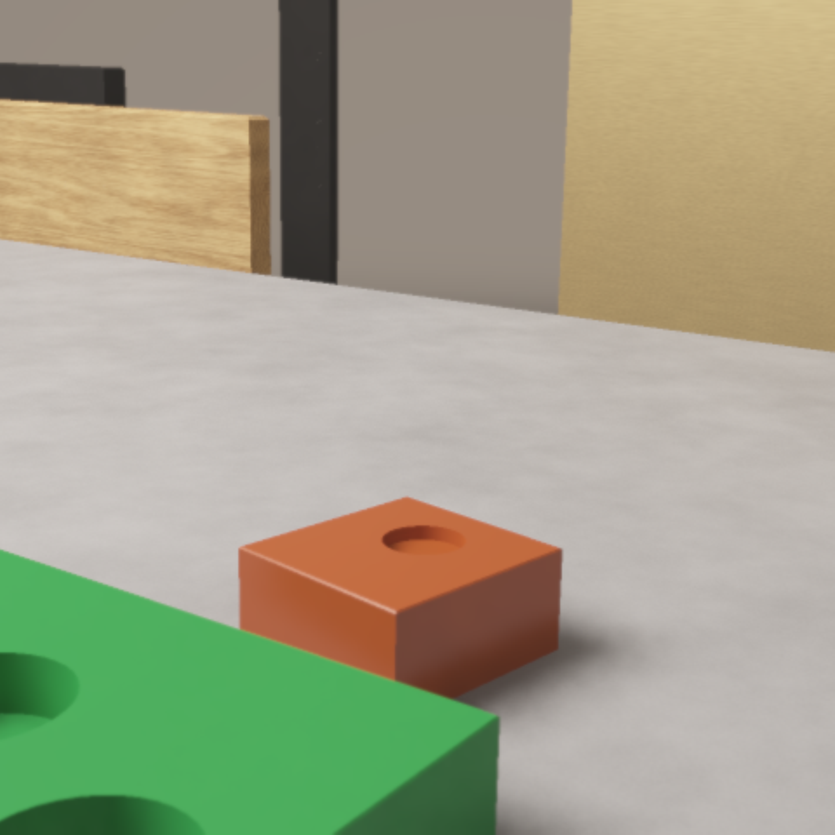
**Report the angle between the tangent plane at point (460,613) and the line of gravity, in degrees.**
0

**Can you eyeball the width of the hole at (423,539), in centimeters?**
2

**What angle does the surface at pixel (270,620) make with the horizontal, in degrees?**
90

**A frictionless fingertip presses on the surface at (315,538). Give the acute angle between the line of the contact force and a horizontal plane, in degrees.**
90

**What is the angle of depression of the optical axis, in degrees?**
15

